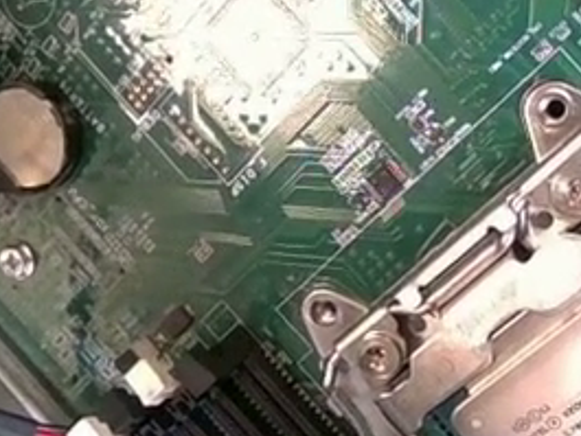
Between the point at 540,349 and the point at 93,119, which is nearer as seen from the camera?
the point at 540,349

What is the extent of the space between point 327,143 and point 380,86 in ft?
0.046

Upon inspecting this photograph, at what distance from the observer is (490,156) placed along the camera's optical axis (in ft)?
0.492

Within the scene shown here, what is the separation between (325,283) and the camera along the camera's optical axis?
16.5 centimetres

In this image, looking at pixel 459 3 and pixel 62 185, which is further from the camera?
pixel 62 185

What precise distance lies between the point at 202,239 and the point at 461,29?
64 mm

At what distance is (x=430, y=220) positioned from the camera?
6.13 inches

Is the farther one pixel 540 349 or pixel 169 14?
pixel 169 14

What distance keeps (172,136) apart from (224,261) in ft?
0.086

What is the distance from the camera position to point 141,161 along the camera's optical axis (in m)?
0.174

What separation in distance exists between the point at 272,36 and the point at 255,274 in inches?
1.79

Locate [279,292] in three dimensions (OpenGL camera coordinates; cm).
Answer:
(-0.2, -1.5, -16.9)

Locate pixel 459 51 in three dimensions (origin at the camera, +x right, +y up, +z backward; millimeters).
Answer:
(29, 28, -149)

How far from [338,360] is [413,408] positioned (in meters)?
0.017

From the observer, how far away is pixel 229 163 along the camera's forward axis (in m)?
0.168

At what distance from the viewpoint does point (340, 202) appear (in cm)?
16.1

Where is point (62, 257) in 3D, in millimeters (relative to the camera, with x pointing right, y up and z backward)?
(-48, -9, -186)

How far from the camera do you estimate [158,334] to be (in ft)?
0.592

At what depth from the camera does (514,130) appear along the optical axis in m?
0.148

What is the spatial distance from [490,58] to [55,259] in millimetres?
99

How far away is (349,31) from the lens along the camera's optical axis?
15.5 centimetres
